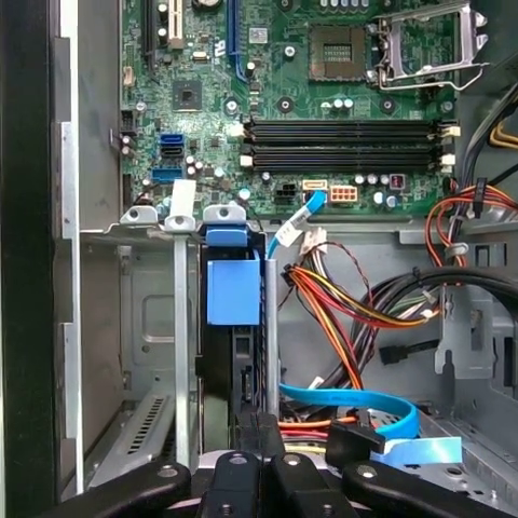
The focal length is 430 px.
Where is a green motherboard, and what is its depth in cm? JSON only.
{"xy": [253, 103], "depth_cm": 30.8}
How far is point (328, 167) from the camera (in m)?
0.303
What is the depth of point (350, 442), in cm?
12.5
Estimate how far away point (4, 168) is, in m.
0.154
